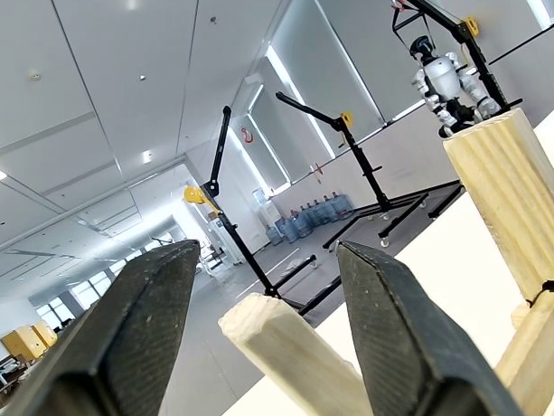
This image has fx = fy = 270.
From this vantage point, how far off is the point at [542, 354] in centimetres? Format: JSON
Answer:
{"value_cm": 14.2}
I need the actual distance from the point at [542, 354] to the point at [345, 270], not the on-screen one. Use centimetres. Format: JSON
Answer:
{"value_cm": 14.1}
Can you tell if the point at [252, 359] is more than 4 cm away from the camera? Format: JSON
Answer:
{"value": true}
